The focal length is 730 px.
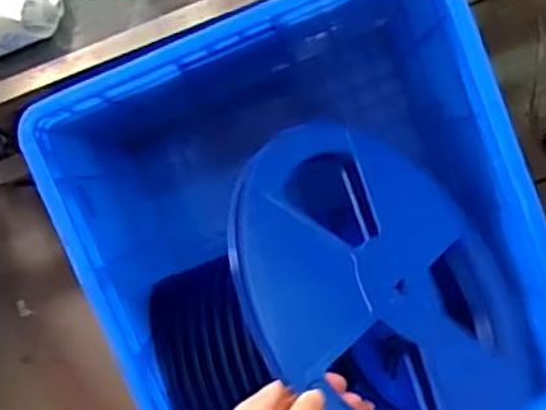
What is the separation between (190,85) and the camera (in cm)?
110.1

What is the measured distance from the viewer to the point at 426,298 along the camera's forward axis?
632 mm

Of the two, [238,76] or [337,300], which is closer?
[337,300]

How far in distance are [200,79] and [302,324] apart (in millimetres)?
648

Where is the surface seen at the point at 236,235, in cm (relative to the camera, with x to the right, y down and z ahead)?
(-2.7, 2.3, 53.5)

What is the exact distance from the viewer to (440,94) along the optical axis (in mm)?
910

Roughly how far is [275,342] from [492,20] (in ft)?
3.195

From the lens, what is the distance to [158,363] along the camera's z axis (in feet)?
2.841

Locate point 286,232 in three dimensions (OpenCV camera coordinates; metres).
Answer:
(0.011, 0.022, 0.562)

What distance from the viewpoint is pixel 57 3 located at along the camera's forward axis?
0.839 m

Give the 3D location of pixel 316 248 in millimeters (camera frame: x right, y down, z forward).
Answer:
(34, 34, 573)

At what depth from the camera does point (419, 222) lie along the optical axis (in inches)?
26.90

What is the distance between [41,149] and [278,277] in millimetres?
376

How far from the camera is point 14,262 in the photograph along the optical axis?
4.110 ft

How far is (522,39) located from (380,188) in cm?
77.2

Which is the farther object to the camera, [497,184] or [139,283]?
[139,283]

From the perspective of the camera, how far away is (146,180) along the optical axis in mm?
1110

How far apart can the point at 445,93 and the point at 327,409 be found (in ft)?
1.646

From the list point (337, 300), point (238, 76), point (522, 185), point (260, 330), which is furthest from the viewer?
point (238, 76)

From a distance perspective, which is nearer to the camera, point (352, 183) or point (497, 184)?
point (352, 183)

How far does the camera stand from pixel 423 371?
0.588 metres

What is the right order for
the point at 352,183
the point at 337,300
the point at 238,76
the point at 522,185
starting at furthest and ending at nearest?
the point at 238,76 > the point at 522,185 > the point at 352,183 > the point at 337,300

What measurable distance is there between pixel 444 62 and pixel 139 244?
1.455 feet
